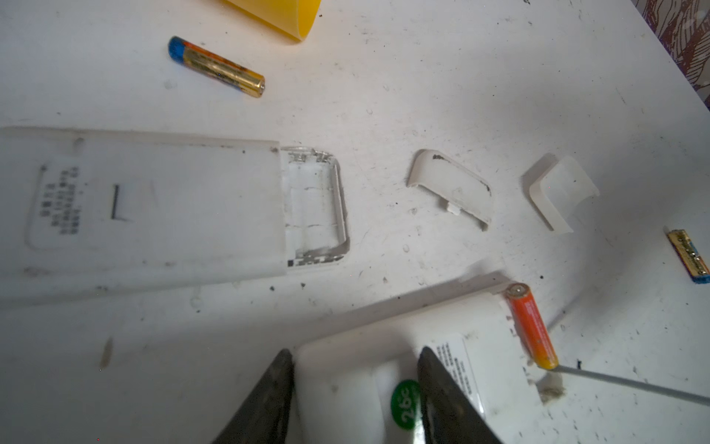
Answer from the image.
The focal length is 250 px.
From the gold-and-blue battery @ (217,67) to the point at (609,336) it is 0.267 m.
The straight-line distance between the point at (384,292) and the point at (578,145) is 0.221 m.
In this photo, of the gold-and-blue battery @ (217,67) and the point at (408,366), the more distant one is the gold-and-blue battery @ (217,67).
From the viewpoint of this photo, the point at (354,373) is 0.089 m away.
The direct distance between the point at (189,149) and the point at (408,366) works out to 0.114 m.
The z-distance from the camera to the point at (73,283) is 0.074 m.
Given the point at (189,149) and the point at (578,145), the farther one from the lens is the point at (578,145).
